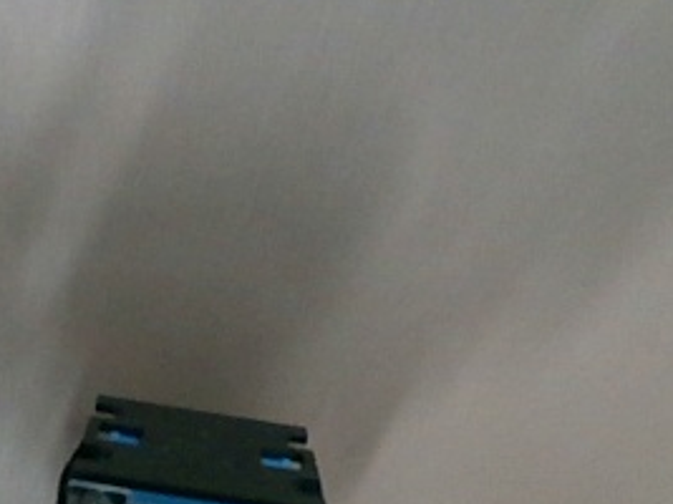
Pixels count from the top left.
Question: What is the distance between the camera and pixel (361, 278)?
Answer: 17.4 cm.

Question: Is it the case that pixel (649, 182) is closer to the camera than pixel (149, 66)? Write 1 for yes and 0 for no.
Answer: 0

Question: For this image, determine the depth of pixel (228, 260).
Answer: 16.6 cm.

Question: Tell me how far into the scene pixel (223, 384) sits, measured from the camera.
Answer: 17.3 cm.

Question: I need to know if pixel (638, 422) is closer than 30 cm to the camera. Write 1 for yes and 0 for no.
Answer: 1

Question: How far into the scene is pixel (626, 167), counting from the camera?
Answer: 18.1 cm.

